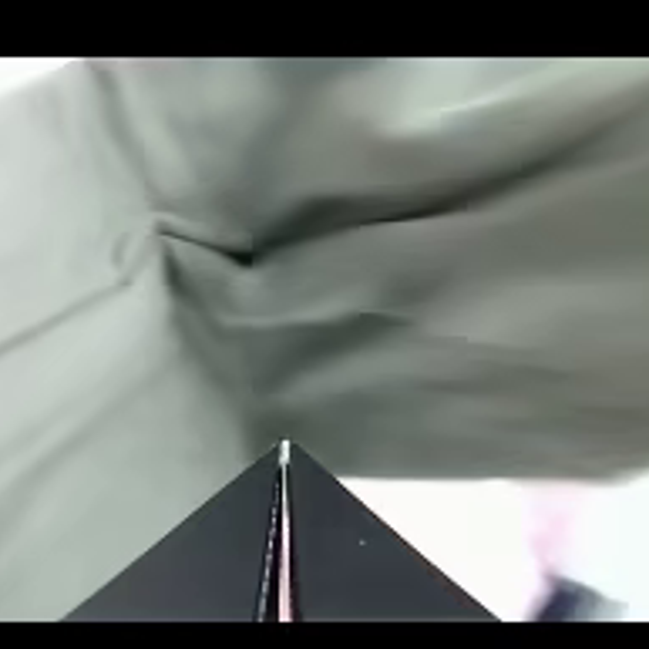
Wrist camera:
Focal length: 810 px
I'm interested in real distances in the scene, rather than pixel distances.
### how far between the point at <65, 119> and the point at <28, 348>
3.5 in

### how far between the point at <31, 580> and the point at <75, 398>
2.8 in

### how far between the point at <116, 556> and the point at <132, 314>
3.9 in

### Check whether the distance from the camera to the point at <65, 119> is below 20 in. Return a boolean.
True

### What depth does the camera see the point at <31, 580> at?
11.7 in

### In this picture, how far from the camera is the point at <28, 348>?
11.8 in

